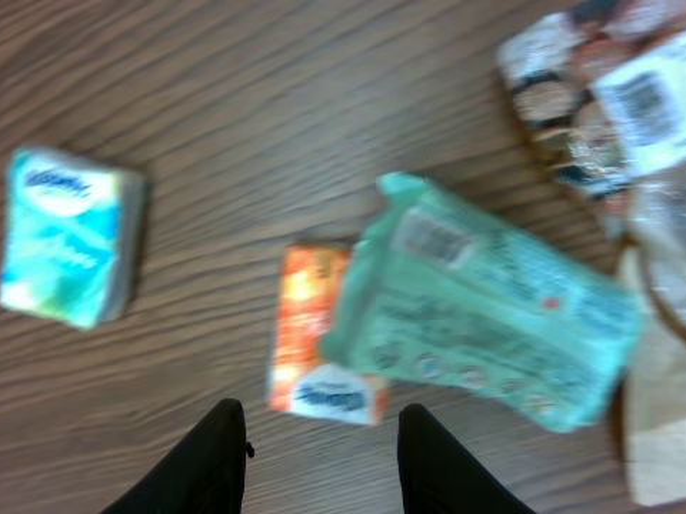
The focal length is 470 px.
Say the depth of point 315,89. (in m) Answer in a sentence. Point 315,89 lies at roughly 0.204 metres from the camera.
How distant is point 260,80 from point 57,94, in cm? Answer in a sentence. A string stretched from point 57,94 to point 260,80 would measure 10.0 centimetres.
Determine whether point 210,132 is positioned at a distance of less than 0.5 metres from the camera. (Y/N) Y.
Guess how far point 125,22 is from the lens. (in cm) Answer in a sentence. The camera sees point 125,22 at a depth of 20.6 centimetres.
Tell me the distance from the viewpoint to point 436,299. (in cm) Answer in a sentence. The estimated depth of point 436,299 from the camera is 17.6 centimetres.
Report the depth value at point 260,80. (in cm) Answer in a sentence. From the viewpoint of this photo, point 260,80 is 20.6 centimetres away.
